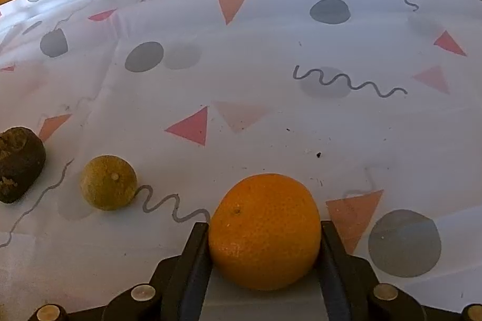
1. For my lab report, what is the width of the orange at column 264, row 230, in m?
Approximately 0.037 metres.
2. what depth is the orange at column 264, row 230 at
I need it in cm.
Approximately 9.6 centimetres.
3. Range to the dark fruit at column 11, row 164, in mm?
Approximately 137 millimetres.
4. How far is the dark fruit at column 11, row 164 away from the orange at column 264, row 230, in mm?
Approximately 144 millimetres.
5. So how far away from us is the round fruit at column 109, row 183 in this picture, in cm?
Approximately 12.8 centimetres.
